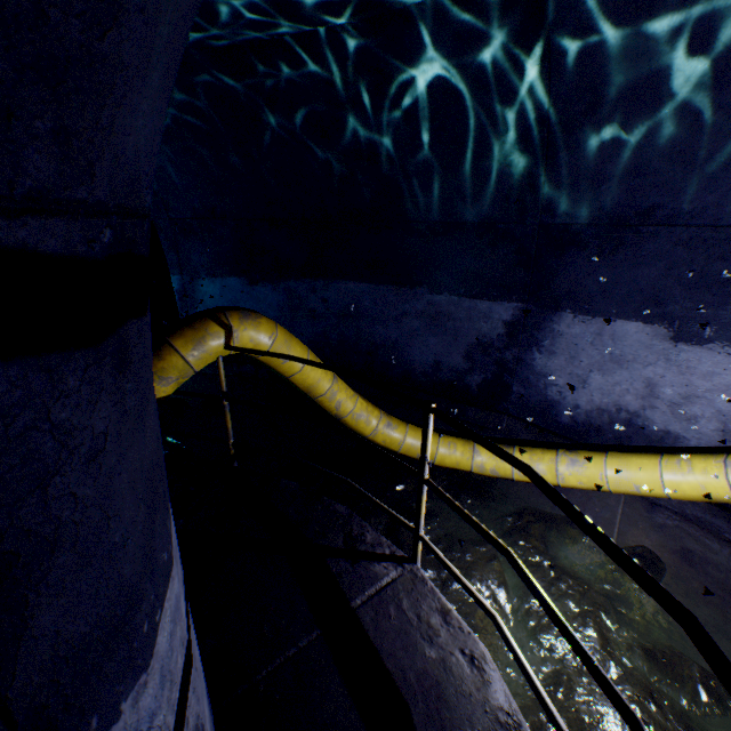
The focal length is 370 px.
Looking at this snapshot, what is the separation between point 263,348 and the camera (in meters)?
3.38

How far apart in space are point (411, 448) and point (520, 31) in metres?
4.13

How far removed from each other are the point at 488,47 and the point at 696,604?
200 inches

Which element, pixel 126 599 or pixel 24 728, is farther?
pixel 126 599

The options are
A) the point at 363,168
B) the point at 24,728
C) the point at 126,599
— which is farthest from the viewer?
the point at 363,168

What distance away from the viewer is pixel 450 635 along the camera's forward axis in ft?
6.95

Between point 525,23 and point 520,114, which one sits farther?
point 520,114

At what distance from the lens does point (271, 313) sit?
21.1 feet

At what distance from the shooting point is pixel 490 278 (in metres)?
4.73

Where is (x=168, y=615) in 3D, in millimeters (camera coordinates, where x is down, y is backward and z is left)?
(686, -1005, 542)

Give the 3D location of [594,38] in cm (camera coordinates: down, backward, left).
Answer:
(-246, -274, -172)

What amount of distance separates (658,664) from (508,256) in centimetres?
400

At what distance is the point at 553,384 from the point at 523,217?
2056 millimetres

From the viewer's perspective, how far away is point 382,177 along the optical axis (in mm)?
4754

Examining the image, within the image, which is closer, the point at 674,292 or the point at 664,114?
the point at 664,114

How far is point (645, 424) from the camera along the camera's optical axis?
3.95 meters

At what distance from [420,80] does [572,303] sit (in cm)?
284

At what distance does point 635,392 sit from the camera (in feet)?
13.0

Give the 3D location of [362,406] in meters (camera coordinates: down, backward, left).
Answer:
(0.49, -4.46, 0.03)

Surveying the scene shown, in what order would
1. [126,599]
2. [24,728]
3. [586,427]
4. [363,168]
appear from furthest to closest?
[363,168] > [586,427] > [126,599] > [24,728]

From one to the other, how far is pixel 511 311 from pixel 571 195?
1437mm

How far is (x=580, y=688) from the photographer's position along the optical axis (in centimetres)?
247

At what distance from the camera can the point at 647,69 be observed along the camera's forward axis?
275 centimetres
